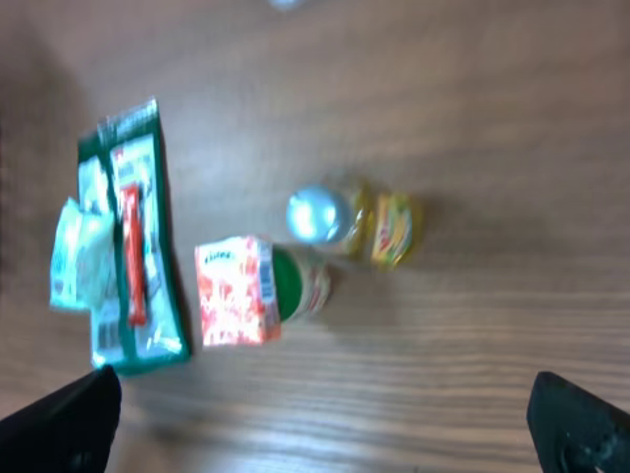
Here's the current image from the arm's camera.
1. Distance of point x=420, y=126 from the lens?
14.0 inches.
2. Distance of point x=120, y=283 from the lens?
19.0 inches.
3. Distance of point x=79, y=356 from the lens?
20.7 inches.
